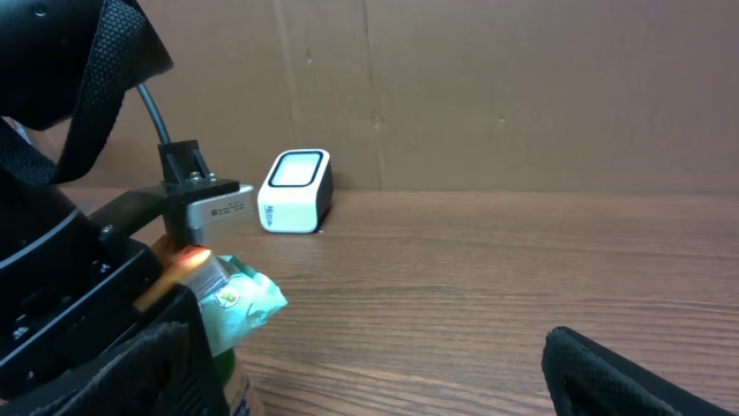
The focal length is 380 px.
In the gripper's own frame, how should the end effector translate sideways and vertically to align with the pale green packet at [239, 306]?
left: 64 millimeters and down: 53 millimeters
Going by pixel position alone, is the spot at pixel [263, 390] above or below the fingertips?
below
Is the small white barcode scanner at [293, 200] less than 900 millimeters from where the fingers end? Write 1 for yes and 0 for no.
1
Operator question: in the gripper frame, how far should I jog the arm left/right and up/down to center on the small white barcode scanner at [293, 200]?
left: 102 millimeters and down: 135 millimeters
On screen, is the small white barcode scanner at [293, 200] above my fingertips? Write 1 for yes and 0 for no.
1
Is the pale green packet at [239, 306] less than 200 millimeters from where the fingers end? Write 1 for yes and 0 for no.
1
